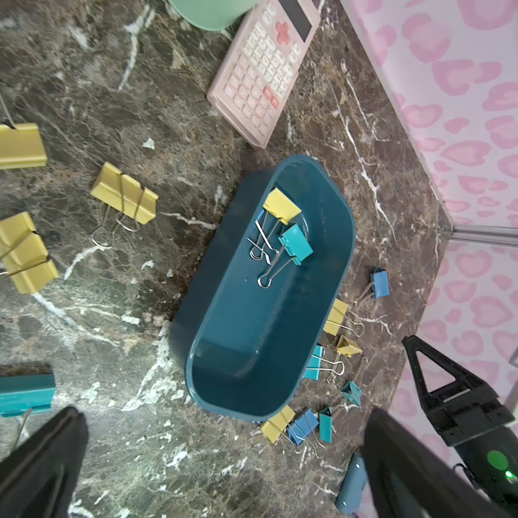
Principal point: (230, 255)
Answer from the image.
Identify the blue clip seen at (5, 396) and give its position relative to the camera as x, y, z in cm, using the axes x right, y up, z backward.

-15.6, -9.3, -20.8

